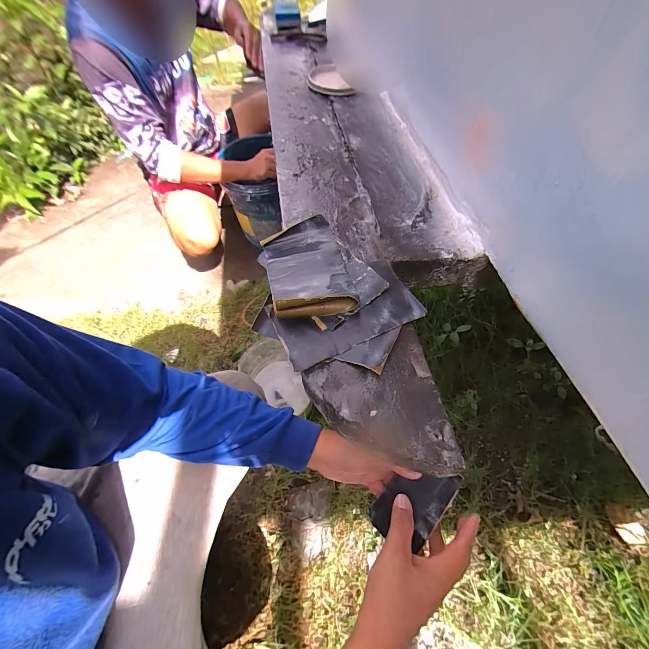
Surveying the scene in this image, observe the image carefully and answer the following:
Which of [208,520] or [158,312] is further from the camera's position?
[158,312]

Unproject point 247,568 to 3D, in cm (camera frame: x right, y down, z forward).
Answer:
(-16.3, 52.0, 62.5)

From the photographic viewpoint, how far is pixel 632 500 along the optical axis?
638 mm

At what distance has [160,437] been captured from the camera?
1.206ft

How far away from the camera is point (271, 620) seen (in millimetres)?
579

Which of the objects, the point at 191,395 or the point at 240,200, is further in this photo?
the point at 240,200

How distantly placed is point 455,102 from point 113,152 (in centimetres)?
217.5

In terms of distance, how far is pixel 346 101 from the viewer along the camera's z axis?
1.495 ft

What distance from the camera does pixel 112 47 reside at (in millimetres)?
721

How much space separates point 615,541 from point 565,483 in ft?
0.420

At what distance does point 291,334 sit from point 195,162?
0.885m

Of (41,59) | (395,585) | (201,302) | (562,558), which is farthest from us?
(41,59)

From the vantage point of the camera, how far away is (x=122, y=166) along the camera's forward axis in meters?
1.779

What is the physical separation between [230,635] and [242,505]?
215 millimetres

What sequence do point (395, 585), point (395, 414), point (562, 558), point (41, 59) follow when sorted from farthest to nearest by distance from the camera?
1. point (41, 59)
2. point (562, 558)
3. point (395, 585)
4. point (395, 414)

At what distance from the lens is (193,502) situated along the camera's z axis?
1.249 ft

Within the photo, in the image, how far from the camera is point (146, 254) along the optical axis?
1.254 m

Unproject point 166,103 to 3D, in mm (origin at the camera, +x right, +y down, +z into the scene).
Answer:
(-516, -724, 952)

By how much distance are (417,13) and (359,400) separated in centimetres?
56.8

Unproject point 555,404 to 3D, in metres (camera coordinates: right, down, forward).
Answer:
(0.647, 0.223, 0.817)

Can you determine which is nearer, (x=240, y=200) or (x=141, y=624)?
(x=141, y=624)

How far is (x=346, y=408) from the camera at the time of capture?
0.203 metres

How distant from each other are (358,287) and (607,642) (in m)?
0.817
